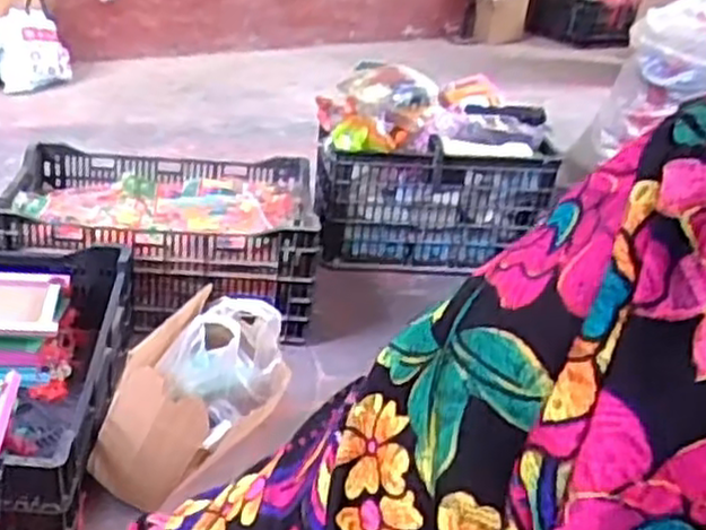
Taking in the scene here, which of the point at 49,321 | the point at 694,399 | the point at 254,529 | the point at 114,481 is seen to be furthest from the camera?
the point at 49,321

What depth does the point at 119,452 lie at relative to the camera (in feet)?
3.501

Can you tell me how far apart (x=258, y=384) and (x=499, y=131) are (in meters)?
0.987

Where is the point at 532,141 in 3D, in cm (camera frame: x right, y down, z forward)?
(37.8, -26.3, 190.6)

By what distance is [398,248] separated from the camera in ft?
6.253

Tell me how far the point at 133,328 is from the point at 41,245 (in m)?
0.228

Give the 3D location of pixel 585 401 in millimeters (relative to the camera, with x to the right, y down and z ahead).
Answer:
(48, 29, 184)

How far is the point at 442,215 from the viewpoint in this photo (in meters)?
1.880

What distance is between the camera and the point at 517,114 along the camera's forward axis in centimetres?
188.9

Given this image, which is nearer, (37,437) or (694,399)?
(694,399)

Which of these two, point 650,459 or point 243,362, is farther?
point 243,362

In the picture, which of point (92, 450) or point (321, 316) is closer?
point (92, 450)

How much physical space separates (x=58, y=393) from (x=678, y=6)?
4.643 ft

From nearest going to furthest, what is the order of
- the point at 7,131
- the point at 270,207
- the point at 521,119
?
the point at 270,207 → the point at 521,119 → the point at 7,131

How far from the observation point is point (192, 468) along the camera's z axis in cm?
106.5

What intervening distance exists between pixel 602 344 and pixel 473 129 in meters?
1.699

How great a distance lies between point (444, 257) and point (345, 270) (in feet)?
0.744

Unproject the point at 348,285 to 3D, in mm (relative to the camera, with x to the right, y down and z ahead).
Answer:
(-14, 45, 1825)

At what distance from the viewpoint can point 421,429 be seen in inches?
9.08

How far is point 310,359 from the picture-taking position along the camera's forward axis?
1.508m

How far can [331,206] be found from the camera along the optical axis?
1830mm

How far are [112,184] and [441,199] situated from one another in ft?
2.337

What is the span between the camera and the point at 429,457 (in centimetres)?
22.7
